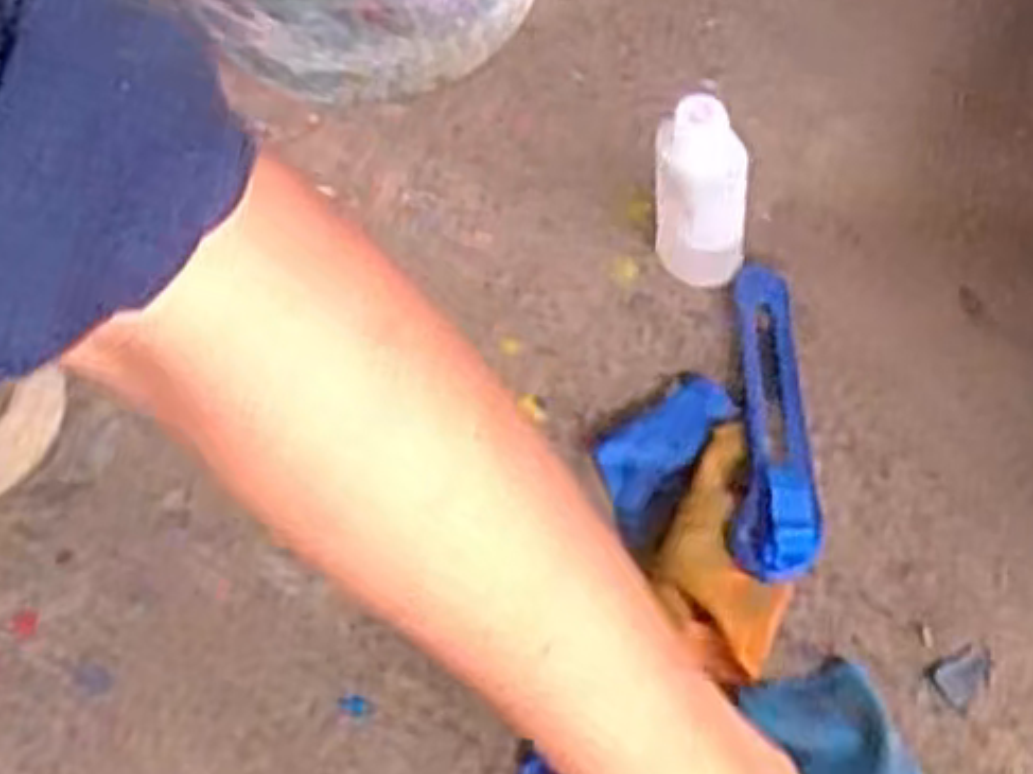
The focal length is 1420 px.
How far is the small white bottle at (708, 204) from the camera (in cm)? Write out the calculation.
Opposite edges: (704, 91), (698, 291)
Actual span across the view: about 8.2 cm
Apparent span = sqrt((704 - 698)^2 + (291 - 91)^2) = 200 px
Depth = focal length * actual span / apparent span = 1420 * 8.2 / 200 = 58.2 cm
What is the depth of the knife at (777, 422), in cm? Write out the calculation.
Opposite edges: (771, 267), (771, 585)
Actual span across the view: about 12.6 cm
Apparent span = 585 - 267 = 318 px
Depth = focal length * actual span / apparent span = 1420 * 12.6 / 318 = 56.3 cm
